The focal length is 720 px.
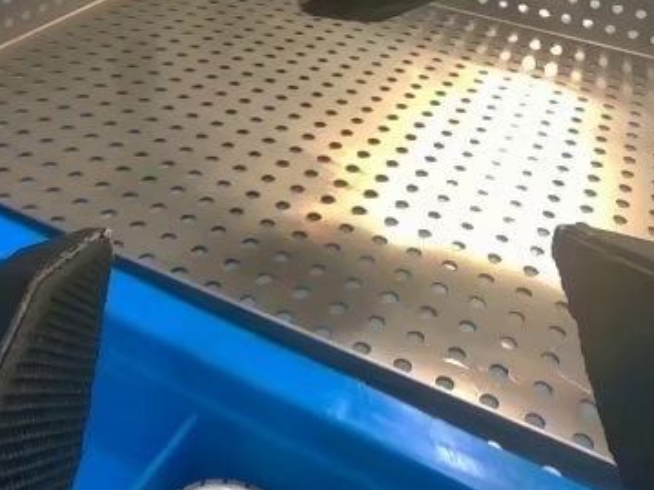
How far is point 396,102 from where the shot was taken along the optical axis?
39.5 centimetres

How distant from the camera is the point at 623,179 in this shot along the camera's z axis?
35.6 cm

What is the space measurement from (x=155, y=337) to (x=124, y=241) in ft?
0.39

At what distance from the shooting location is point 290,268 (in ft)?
0.91

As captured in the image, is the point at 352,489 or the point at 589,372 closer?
the point at 589,372

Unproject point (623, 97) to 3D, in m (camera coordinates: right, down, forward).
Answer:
(0.173, -0.087, 0.428)

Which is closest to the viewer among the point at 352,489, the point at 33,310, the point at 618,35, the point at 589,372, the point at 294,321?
the point at 33,310

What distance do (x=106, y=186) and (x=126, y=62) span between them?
0.12 m

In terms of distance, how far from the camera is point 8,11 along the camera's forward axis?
0.39 m

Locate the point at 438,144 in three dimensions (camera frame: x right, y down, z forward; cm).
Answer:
(5.6, -5.1, 36.8)

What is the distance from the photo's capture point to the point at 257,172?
325 mm

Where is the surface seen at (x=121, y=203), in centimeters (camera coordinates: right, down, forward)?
(-8.7, -1.7, 29.5)

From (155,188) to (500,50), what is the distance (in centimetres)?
26.8

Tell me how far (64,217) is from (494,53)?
0.30m

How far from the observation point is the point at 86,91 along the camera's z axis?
36.4 centimetres

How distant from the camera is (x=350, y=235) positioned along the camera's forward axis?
0.30 metres

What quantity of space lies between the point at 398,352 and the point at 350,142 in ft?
0.45

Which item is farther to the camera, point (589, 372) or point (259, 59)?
point (259, 59)

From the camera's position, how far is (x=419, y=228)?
307 millimetres

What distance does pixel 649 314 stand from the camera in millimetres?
84

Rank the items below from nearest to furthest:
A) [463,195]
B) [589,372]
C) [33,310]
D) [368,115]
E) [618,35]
[33,310] → [589,372] → [463,195] → [368,115] → [618,35]
